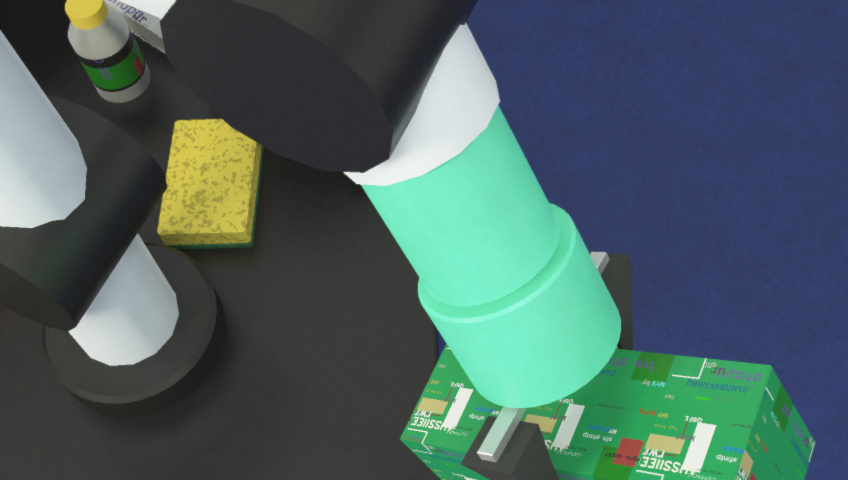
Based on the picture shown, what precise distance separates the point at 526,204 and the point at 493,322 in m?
0.054

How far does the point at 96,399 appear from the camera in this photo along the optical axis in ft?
2.627

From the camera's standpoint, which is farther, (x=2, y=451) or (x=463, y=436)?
(x=2, y=451)

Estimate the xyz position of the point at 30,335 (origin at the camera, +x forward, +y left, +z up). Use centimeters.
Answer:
(86.8, 29.8, -7.2)

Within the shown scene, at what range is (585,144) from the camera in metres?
1.727

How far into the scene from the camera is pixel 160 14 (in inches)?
17.12

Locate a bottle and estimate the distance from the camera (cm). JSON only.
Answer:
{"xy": [107, 50], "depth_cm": 91.6}

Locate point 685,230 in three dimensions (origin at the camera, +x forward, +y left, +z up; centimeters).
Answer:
(163.9, -37.3, 1.4)

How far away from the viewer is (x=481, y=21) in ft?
6.117

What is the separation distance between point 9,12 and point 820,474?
3.572 feet

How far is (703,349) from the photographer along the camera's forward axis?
5.073 feet

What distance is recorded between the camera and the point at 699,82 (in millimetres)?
1764

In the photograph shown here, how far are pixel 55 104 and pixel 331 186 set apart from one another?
0.892ft

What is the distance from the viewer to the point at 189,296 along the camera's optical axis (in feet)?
2.728

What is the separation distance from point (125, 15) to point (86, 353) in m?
0.327

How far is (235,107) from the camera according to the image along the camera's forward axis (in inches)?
17.89

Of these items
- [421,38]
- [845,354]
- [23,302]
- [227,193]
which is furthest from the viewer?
[845,354]

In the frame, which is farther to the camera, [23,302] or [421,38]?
[23,302]
